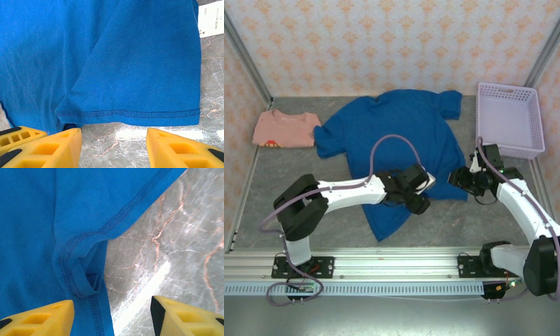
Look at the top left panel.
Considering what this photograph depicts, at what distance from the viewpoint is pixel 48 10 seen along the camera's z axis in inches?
8.83

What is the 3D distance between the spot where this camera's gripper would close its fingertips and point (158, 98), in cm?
9.0

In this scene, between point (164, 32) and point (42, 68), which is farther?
point (42, 68)

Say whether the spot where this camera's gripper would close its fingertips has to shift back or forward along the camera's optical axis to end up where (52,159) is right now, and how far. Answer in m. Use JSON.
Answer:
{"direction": "back", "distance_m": 0.037}

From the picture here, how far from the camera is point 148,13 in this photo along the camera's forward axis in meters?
0.15

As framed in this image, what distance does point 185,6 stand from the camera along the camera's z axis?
0.451ft

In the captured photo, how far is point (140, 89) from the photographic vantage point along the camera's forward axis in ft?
0.56

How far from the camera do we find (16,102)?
12.05 inches

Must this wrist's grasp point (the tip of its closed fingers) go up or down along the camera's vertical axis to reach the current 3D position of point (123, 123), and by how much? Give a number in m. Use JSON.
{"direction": "down", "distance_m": 0.023}

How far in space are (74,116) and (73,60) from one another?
85 mm

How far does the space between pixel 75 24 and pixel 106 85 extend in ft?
0.34

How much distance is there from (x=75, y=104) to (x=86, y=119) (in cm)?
2.8

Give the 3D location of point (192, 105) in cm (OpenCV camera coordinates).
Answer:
(8.6, 2.5, 14.8)

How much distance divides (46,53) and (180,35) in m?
0.21

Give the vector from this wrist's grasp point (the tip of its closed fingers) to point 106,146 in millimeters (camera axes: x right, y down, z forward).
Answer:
(-11, 65, 119)

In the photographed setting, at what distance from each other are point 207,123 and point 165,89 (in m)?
0.06

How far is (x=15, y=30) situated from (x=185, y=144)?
33.7 centimetres

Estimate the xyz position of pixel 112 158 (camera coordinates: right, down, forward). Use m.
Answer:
(-0.002, 0.117, 0.211)

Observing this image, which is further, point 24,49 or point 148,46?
point 24,49

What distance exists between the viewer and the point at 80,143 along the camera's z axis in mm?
93

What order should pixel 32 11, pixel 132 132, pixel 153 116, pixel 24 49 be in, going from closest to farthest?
pixel 153 116 → pixel 132 132 → pixel 32 11 → pixel 24 49

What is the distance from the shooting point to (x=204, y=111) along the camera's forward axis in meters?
0.15

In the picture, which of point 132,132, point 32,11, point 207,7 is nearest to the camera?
point 207,7

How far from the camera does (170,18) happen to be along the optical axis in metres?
0.14

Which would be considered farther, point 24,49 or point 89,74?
point 24,49

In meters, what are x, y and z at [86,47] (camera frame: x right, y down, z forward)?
(-0.039, -0.051, 0.198)

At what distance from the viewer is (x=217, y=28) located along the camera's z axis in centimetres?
13.1
